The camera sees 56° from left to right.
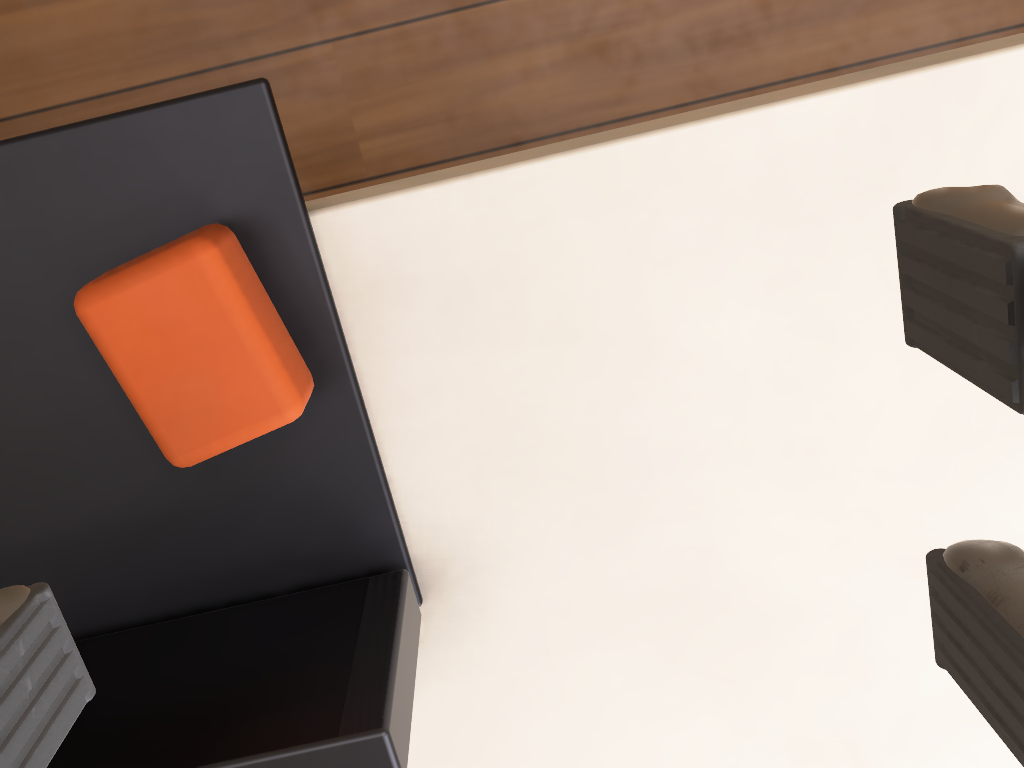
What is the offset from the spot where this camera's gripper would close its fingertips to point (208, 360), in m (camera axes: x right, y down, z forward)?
(-0.081, -0.030, 0.127)

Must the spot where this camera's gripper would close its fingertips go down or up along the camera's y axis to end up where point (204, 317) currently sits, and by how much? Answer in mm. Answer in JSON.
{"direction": "up", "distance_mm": 42}

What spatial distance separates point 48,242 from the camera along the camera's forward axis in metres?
0.289

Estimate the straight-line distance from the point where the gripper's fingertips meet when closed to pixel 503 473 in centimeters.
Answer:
17.8

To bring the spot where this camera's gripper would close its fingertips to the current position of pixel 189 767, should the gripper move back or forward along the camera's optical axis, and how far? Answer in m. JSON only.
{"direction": "forward", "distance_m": 0.105}

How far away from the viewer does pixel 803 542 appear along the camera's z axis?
1.101 feet

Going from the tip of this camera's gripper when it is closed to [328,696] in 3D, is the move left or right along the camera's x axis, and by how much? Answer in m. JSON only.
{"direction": "left", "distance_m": 0.046}

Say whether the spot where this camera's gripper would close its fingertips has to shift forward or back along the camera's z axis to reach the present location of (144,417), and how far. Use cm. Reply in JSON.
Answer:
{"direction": "forward", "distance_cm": 13.3}

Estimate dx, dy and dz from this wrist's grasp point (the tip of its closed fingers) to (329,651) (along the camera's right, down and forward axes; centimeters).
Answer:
(-5.0, 5.5, 14.1)

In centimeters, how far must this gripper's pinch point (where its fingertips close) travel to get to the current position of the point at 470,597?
20.0

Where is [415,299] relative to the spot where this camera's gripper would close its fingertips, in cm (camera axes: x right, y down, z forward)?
(-2.6, -5.0, 15.7)

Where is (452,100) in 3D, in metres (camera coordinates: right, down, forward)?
(-0.061, -0.290, 0.993)

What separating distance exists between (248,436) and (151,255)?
57mm

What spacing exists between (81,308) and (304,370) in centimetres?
6.4

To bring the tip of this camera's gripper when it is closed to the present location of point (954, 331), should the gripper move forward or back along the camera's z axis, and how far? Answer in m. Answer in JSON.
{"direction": "back", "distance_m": 0.027}

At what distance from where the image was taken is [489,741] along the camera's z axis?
358 millimetres

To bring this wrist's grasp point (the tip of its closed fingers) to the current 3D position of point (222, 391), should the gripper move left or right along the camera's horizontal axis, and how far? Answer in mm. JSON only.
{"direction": "left", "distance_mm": 78}

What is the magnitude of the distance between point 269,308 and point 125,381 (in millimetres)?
45

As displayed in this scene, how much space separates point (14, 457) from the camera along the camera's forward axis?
311 millimetres

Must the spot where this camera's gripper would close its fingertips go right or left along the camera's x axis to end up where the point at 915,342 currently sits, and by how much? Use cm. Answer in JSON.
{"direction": "right", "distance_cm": 5.9}
